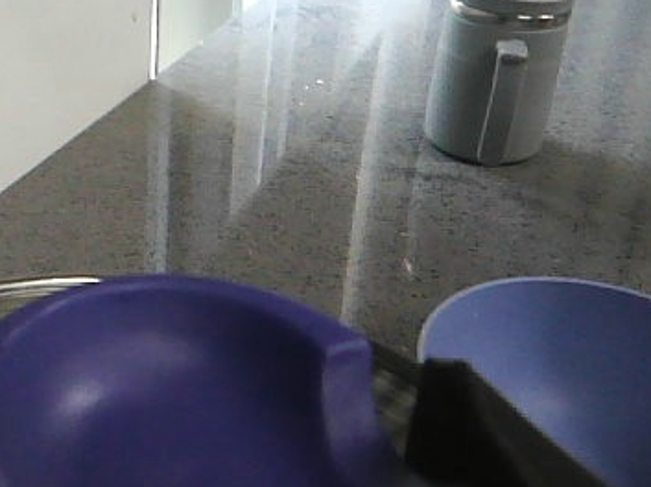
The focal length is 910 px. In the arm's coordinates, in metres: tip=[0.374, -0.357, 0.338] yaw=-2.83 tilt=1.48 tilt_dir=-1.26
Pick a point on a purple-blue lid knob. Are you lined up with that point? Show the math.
Purple-blue lid knob: at (166, 475)
Spot straight below the gripper: (200, 417)
Gap right in the image: about -0.004 m
Gap up in the image: about -0.021 m
Image right, in the arm's axes = (cos(yaw), sin(yaw)) = (cos(-2.83), sin(-2.83)) = (-0.952, -0.307)
Image up, in the arm's axes = (-sin(yaw), cos(yaw)) = (0.307, -0.952)
Move = gap right * image right + gap up * image up = -0.004 * (-0.952, -0.307) + (-0.021) * (0.307, -0.952) = (-0.003, 0.021) m
Goal = tip + move = (0.374, -0.357) + (-0.003, 0.021) = (0.371, -0.336) m
Distance to move = sqrt((-0.003)^2 + 0.021^2) = 0.021 m
Lined up (within 0.02 m)? 0.021 >= 0.02, so no
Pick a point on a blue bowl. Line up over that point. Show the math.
Blue bowl: at (646, 401)
Spot straight below the gripper: (200, 417)
Gap right in the image: about 0.190 m
Gap up in the image: about 0.213 m
Image right, in the arm's axes = (cos(yaw), sin(yaw)) = (cos(-2.83), sin(-2.83)) = (-0.952, -0.307)
Image up, in the arm's axes = (-sin(yaw), cos(yaw)) = (0.307, -0.952)
Move = gap right * image right + gap up * image up = 0.190 * (-0.952, -0.307) + 0.213 * (0.307, -0.952) = (-0.115, -0.261) m
Goal = tip + move = (0.374, -0.357) + (-0.115, -0.261) = (0.259, -0.618) m
Distance to move = sqrt((-0.115)^2 + (-0.261)^2) = 0.285 m
Already lined up (within 0.02 m)? 0.285 >= 0.02, so no
